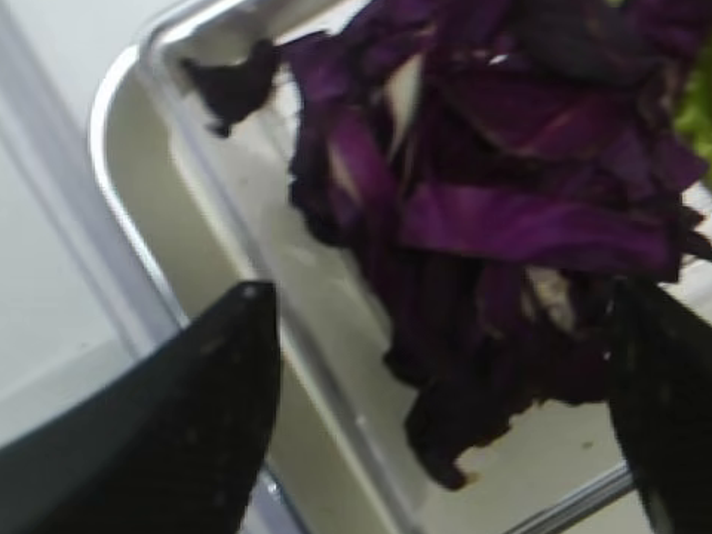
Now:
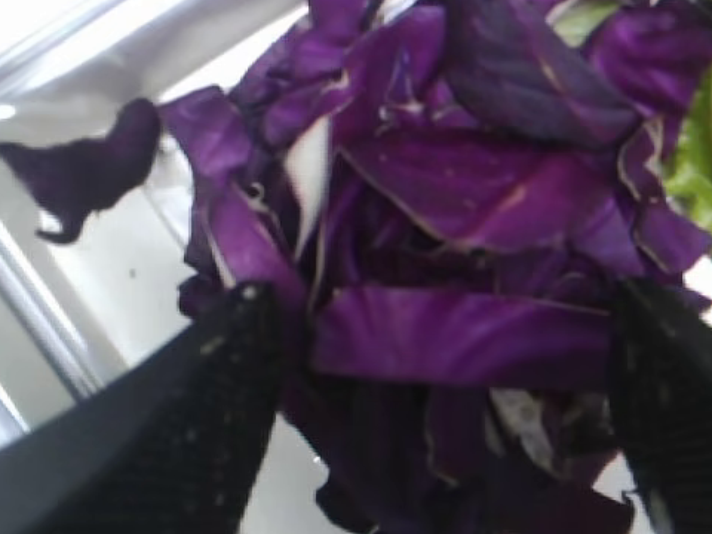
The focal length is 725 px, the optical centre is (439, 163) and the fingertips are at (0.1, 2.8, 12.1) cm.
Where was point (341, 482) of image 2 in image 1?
[407, 339]
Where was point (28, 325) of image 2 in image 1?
[193, 198]
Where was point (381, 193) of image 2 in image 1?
[459, 113]
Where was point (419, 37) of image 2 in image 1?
out of view
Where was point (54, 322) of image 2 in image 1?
[212, 201]
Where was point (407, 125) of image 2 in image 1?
[474, 66]
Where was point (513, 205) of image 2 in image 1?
[558, 126]
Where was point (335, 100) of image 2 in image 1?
[424, 43]
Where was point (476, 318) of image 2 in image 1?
[524, 211]
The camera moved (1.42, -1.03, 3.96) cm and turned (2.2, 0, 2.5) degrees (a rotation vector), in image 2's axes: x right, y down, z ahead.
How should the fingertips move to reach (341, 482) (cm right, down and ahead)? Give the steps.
In image 1: (407, 339)
Lens distortion: small
Corrected for the turn = (407, 339) rotated by (-2.2, 0, -2.5) degrees = (415, 370)
Disparity in y = 370 - 482 = -112 px
Pixels from centre = 370 - 163 = 207 px
Depth = (focal length × move down - pixels from centre × move ahead) / disparity = (725 × (-1.03) - 207 × 3.96) / (-112) = (-746.75 - 819.72) / (-112) = -1566.47 / (-112) = 14.0 cm
Right of the camera = (x - centre x) × depth / focal length = (341 - 439) × 14.0 / 725 = -1.9 cm
Down from the camera = (y - centre y) × depth / focal length = (482 - 163) × 14.0 / 725 = 6.2 cm
Offset = (right, down, depth) - fingertips = (-1.9, 6.2, 14.0) - (0.1, 2.8, 12.1) = (-2.0, 3.4, 1.9) cm
Between the fingers? no
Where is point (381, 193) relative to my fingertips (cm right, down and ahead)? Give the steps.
In image 1: (459, 113)
Lens distortion: small
Corrected for the turn = (459, 113) rotated by (-2.2, 0, -2.5) degrees = (457, 140)
Disparity in x = 457 - 381 = 76 px
Pixels from centre = 457 - 439 = 18 px
Depth = (focal length × move right - pixels from centre × move ahead) / disparity = (725 × 1.42 - 18 × 3.96) / 76 = (1029.5 - 71.28) / 76 = 958.22 / 76 = 12.6 cm
Right of the camera = (x - centre x) × depth / focal length = (381 - 439) × 12.6 / 725 = -1.0 cm
Down from the camera = (y - centre y) × depth / focal length = (193 - 163) × 12.6 / 725 = 0.5 cm
Offset = (right, down, depth) - fingertips = (-1.0, 0.5, 12.6) - (0.1, 2.8, 12.1) = (-1.1, -2.3, 0.5) cm
Between the fingers? no
